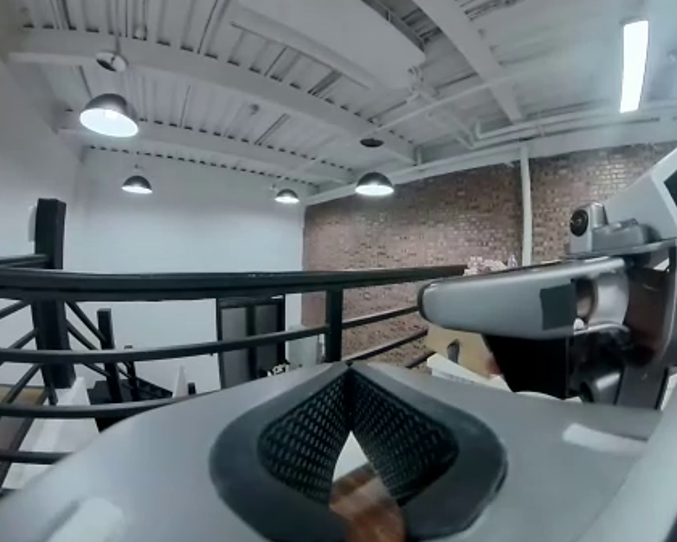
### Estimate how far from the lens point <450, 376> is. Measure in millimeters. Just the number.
645

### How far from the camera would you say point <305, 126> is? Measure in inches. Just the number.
131.3

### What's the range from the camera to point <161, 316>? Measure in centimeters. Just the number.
446.2

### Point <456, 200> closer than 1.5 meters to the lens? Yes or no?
no

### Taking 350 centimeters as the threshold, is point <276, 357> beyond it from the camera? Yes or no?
yes

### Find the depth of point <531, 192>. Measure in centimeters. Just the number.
256.4

